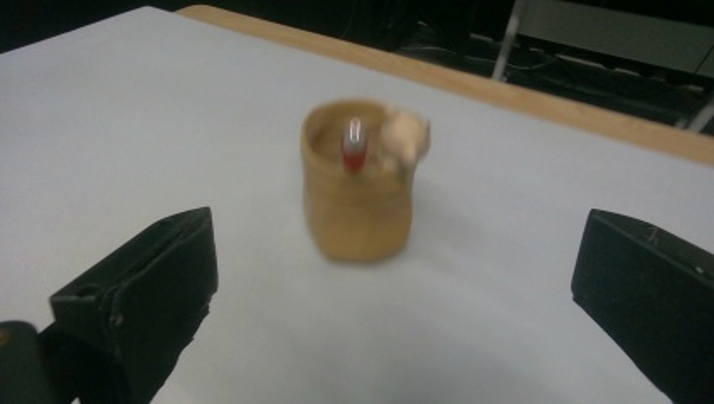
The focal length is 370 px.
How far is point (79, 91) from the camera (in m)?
0.391
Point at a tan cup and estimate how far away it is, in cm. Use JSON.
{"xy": [357, 204], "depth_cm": 20.2}
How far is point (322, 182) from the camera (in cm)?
19.9
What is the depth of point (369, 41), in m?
1.767
